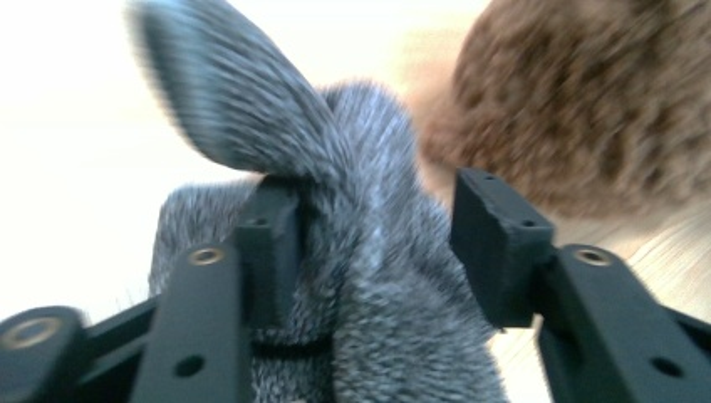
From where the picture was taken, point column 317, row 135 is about 9.9 cm away.
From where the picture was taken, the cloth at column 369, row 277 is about 10.0 cm away.
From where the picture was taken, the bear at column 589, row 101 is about 15.6 cm away.
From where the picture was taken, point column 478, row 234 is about 9.2 cm away.
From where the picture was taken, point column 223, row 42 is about 8.4 cm away.
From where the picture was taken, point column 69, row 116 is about 13.7 cm away.
